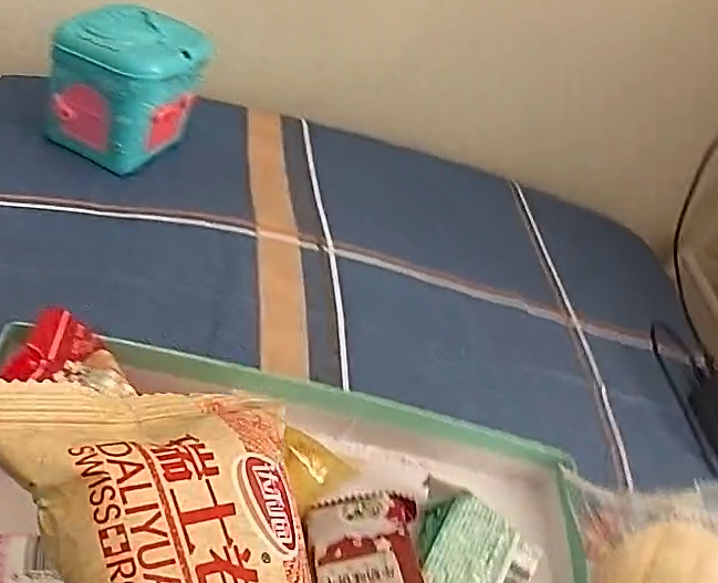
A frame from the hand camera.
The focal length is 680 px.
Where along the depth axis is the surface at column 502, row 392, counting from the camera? 0.403 meters
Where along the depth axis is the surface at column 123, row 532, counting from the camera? 0.090 meters
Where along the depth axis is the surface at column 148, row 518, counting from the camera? 0.093 meters
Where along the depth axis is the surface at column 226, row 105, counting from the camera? 0.516 meters
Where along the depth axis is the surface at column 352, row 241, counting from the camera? 0.436 meters
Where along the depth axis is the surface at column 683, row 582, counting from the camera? 0.161 meters
